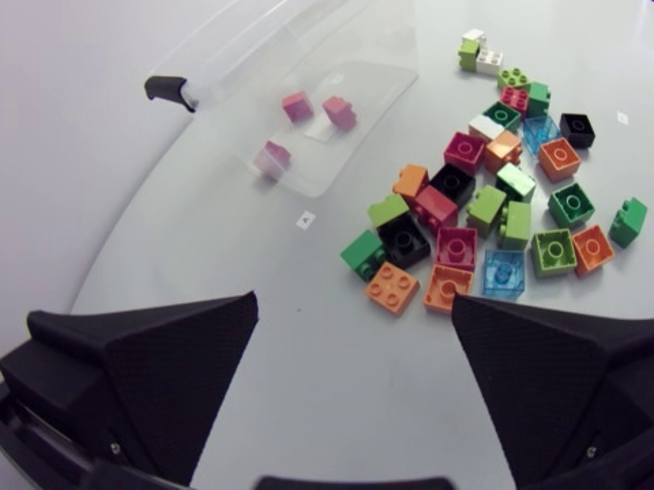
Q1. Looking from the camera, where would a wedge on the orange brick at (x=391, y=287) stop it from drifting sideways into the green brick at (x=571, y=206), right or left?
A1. right

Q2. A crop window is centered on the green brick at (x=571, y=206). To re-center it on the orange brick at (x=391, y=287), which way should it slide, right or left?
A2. left

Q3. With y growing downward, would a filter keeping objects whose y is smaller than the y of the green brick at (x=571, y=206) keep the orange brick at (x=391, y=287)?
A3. no

